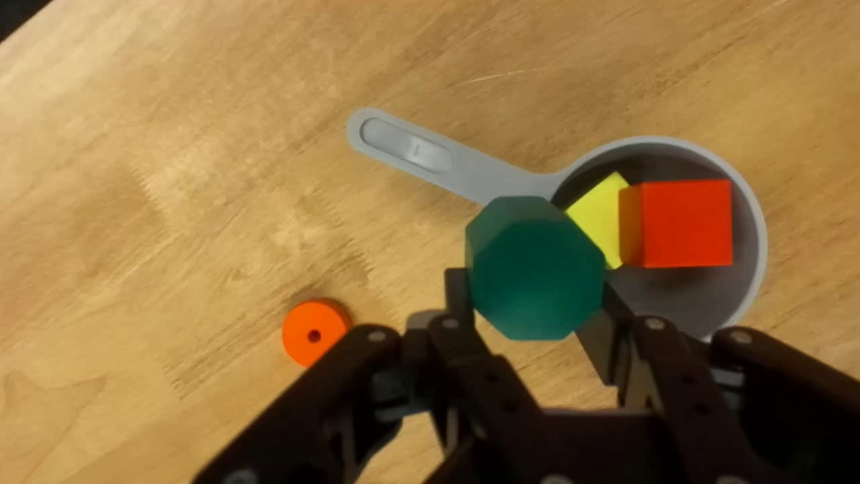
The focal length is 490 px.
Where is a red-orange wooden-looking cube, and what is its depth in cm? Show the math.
Pixel: (673, 212)
Edges: (674, 181), (677, 266)
Size in the image = √((677 - 674)² + (266 - 181)²) = 85 px
Actual size ≈ 3.2 cm
Distance from the camera = focal length · actual size / size in the image = 490 · 3.2 / 85 = 18.4 cm
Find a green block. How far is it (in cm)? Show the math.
Pixel: (535, 264)
Edges: (476, 217), (582, 323)
Size in the image = √((582 - 476)² + (323 - 217)²) = 150 px
Actual size ≈ 4.7 cm
Distance from the camera = focal length · actual size / size in the image = 490 · 4.7 / 150 = 15.4 cm
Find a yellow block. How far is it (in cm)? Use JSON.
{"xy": [592, 212], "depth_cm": 21.3}
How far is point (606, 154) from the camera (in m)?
0.197
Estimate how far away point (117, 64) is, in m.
0.271
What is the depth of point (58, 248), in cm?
28.3
